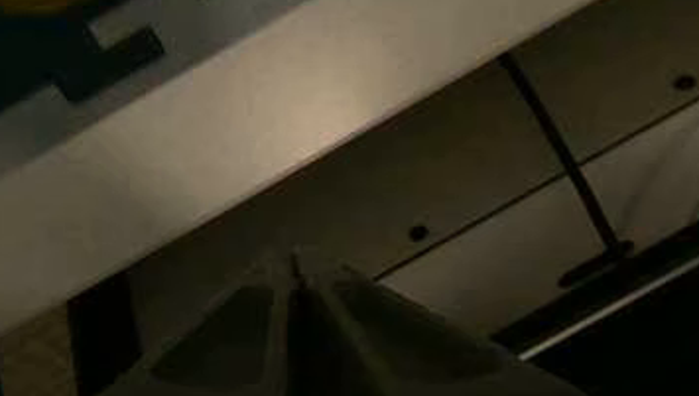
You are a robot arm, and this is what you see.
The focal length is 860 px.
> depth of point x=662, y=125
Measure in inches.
It's roughly 16.7 in from the lens.
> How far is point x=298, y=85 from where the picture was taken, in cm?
Maybe 24.7 cm.
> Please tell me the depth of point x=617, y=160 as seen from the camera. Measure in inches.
Roughly 16.9 in from the viewpoint.
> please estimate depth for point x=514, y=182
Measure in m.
Maybe 0.426 m.
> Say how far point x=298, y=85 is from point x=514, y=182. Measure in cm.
They're about 20.3 cm apart.
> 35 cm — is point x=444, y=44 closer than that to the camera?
yes
